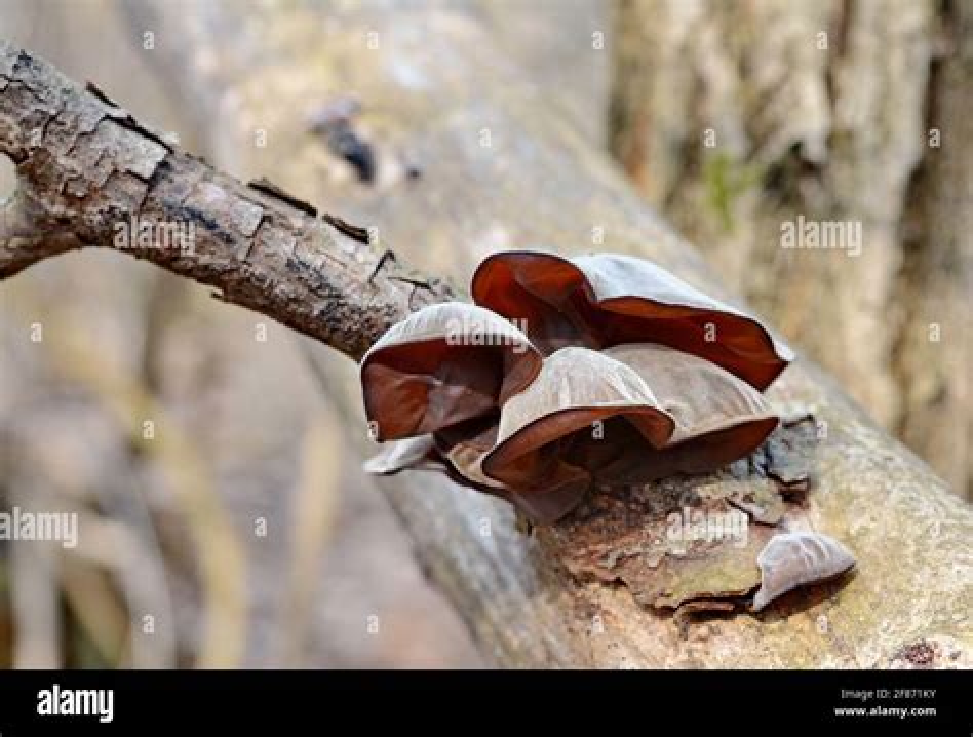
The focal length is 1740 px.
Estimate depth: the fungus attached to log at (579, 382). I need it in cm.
36.5 cm
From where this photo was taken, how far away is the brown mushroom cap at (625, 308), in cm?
38.9 cm
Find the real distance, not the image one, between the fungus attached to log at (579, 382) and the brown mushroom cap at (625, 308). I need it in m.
0.031 m
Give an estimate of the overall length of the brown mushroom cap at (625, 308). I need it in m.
0.073 m
